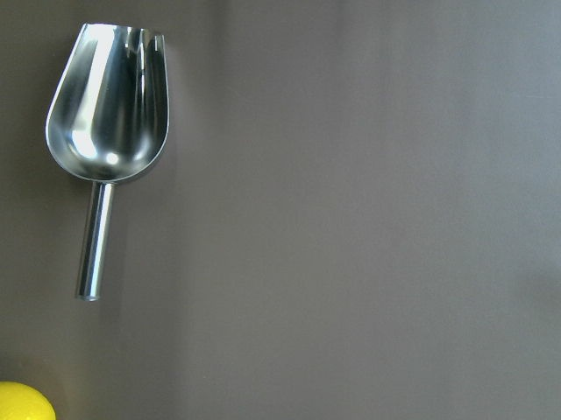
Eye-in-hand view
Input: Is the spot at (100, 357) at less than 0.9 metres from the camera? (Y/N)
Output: Y
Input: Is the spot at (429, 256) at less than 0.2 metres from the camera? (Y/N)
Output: N
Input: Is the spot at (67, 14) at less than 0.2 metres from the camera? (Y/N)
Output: N
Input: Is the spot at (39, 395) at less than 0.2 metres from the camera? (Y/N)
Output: N
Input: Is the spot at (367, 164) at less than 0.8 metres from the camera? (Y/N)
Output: Y
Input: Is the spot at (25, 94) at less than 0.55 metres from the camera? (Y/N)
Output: Y
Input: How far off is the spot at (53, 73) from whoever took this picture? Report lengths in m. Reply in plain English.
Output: Its depth is about 0.363 metres.
